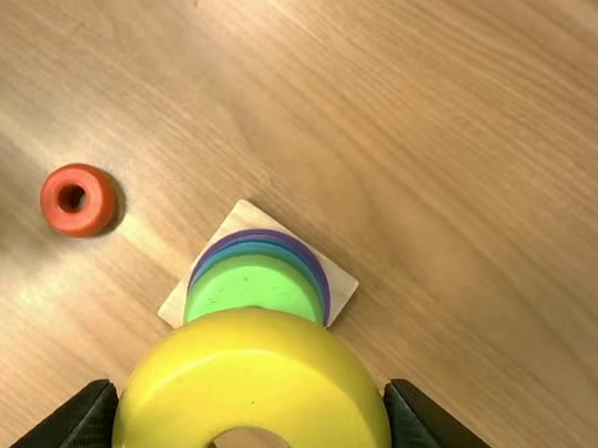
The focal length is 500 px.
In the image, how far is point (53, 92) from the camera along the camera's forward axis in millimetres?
295

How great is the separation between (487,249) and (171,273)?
7.56 inches

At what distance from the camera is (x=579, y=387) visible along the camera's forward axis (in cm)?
31.5

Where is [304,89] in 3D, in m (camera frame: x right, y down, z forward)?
(0.003, -0.082, 0.305)

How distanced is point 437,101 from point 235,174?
0.13m

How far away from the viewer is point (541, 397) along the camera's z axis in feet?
1.03

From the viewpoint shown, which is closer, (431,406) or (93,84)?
(431,406)

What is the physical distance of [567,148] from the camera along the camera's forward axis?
0.32 m

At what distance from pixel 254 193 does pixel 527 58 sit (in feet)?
0.60

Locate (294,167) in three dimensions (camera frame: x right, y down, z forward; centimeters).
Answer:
(-0.3, -3.4, 30.4)

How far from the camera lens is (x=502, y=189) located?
1.026 feet

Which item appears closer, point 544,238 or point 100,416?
point 100,416

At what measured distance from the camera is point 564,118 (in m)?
0.32

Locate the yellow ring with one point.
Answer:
[249, 372]

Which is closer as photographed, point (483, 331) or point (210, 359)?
point (210, 359)

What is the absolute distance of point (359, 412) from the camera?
7.8 centimetres

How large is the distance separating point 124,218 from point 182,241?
1.51 inches

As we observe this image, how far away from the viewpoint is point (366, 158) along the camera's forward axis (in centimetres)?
30.7
